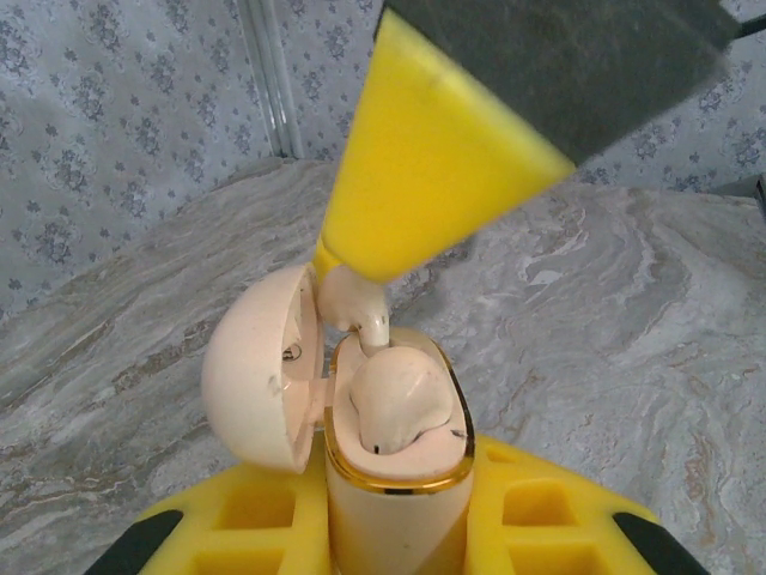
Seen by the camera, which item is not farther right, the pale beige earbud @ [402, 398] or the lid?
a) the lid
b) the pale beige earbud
a)
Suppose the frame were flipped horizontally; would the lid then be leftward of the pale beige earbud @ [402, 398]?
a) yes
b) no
b)
